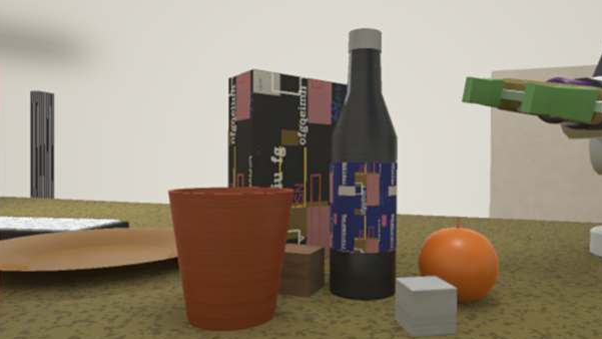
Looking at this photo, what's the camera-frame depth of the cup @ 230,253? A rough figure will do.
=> 284mm
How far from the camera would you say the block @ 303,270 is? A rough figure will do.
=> 365mm
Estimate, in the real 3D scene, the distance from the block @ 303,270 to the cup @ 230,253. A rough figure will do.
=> 98mm
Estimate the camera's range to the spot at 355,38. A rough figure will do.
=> 370mm
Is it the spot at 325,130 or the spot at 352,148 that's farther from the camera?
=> The spot at 325,130
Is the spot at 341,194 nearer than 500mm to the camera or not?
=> Yep
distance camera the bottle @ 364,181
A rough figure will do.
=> 352mm
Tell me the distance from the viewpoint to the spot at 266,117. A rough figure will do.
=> 471mm
